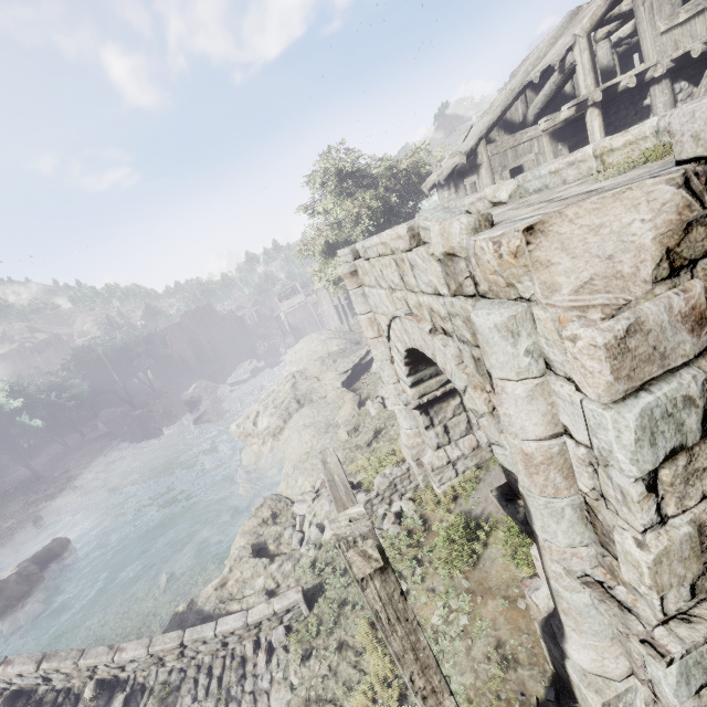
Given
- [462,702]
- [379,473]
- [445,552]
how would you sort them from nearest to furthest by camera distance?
[462,702] < [445,552] < [379,473]

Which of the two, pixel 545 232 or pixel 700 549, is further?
pixel 700 549

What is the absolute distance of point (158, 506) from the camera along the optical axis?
22.4 metres

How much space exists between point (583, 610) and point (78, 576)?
76.9ft

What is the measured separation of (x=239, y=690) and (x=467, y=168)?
18124 mm

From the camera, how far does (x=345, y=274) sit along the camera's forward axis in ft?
26.6

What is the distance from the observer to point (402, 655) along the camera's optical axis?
2723mm

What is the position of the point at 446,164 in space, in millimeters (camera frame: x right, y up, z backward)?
(4101, 8324, -15531)

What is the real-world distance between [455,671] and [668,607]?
404 centimetres

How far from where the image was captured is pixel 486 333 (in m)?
3.04

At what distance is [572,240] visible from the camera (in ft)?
8.12

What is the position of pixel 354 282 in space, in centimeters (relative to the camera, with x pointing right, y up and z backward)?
(1, 164, -816)

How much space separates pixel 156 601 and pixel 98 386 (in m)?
47.1

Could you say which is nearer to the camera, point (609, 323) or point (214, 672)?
point (609, 323)

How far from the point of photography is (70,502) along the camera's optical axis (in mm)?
27266

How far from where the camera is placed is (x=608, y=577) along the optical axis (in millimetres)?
3404

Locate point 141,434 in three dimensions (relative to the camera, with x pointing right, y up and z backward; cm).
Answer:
(-2485, -954, -4153)

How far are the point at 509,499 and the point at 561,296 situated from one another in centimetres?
321

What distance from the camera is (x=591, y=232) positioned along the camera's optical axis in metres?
2.46

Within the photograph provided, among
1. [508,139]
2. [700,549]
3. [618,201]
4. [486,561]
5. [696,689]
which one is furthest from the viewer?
[508,139]

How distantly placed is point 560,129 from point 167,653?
802 inches

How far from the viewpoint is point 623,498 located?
2740 mm
